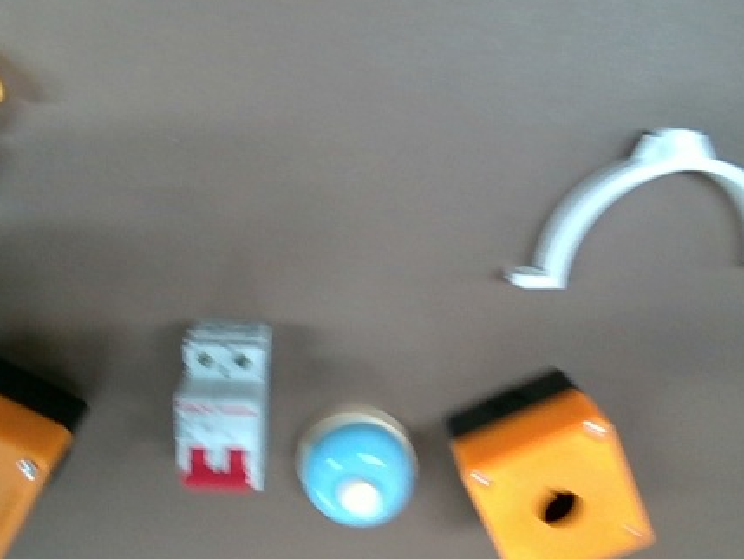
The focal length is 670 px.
measured depth of the blue dome button at x=356, y=466: 345 mm.
the blue dome button at x=356, y=466 aperture needed: 63 mm.
